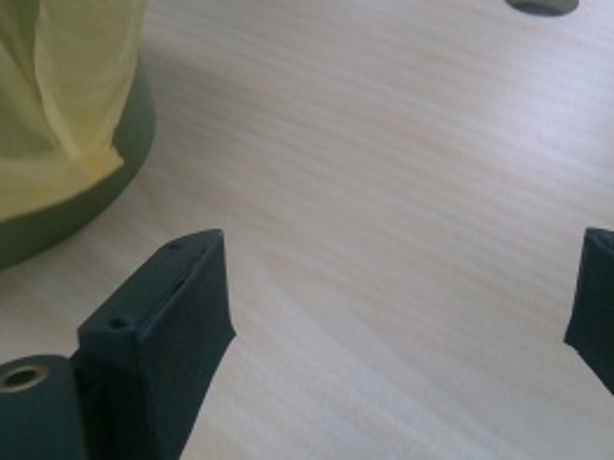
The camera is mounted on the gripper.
Tell me which of the point at x=589, y=120 and the point at x=608, y=428 is more distant from the lens.
point at x=589, y=120
Estimate depth: the point at x=451, y=456. (in cm)
16.6
Is it more than 27 centimeters from the camera to the point at x=566, y=384? Answer yes or no.
no
In the actual world, the point at x=117, y=194 is how far from the point at x=589, y=120, in cm?
24.1
Between the point at x=117, y=194 and the point at x=75, y=379, which is nearer the lens?
point at x=75, y=379
At what distance from the camera does the point at x=554, y=225 appear, in cm?
21.7
what's the real distance the point at x=451, y=456 to the point at x=554, y=225
(in cm)
11.2
Roughly how far is the point at x=566, y=384 from the point at x=75, y=379 in the actual scene, in cm?
16.9
